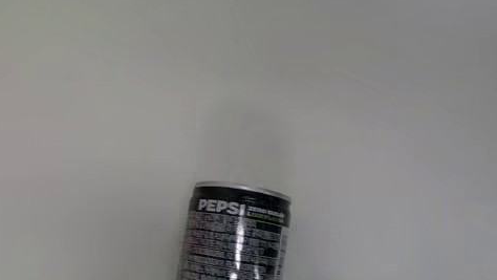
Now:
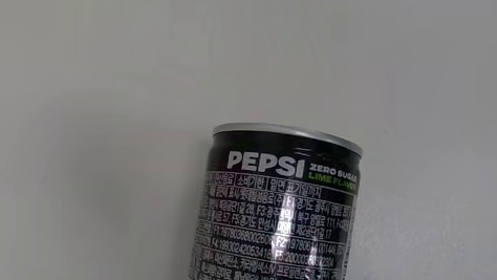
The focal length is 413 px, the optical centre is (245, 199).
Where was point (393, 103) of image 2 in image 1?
[320, 163]
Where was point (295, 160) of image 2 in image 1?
[238, 204]
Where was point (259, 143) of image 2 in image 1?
[218, 194]
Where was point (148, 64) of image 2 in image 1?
[153, 139]
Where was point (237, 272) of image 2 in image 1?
[203, 275]
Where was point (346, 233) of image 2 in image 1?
[276, 251]
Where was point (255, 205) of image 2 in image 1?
[214, 232]
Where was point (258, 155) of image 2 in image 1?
[216, 202]
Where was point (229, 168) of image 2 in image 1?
[199, 210]
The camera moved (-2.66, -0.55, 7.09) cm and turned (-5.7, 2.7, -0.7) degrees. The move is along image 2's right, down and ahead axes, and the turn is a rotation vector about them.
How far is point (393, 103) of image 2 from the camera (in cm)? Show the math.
Match in image 1: (320, 163)
Lens distortion: small
Without the rotation = (320, 163) rotated by (5.7, -2.7, 0.7) degrees = (302, 122)
Parallax in x = 302 - 393 = -91 px
Pixels from centre = 302 - 245 = 57 px
Depth = (focal length * move right - pixels from centre * move ahead) / parallax = (413 * (-2.66) - 57 * 7.09) / (-91) = (-1098.58 - 404.13) / (-91) = -1502.71 / (-91) = 16.5 cm
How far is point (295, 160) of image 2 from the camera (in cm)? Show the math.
Match in image 1: (238, 204)
Lens distortion: small
Without the rotation = (238, 204) rotated by (5.7, -2.7, 0.7) degrees = (219, 163)
Parallax in x = 219 - 295 = -76 px
Pixels from centre = 219 - 245 = -26 px
Depth = (focal length * move right - pixels from centre * move ahead) / parallax = (413 * (-2.66) - (-26) * 7.09) / (-76) = (-1098.58 - (-184.34)) / (-76) = -914.24 / (-76) = 12.0 cm
